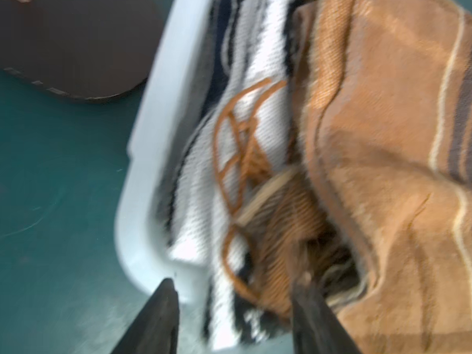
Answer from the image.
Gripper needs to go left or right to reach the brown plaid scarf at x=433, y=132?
right
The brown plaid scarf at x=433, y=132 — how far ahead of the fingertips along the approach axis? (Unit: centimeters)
10.6
